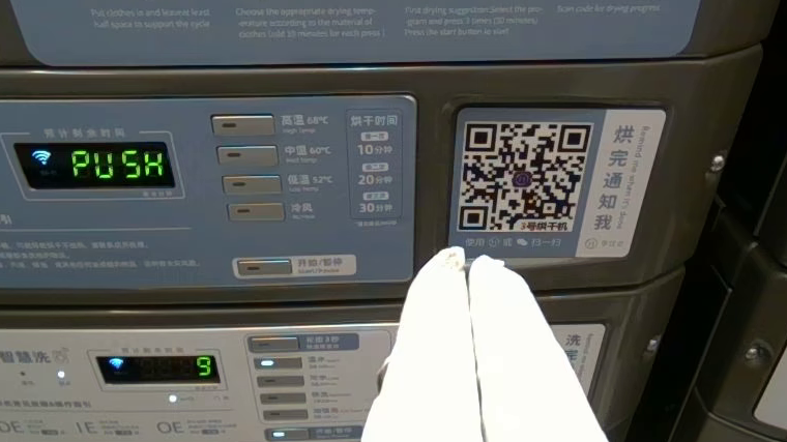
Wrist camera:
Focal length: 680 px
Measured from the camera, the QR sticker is 335mm away.
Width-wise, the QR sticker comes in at 62mm.
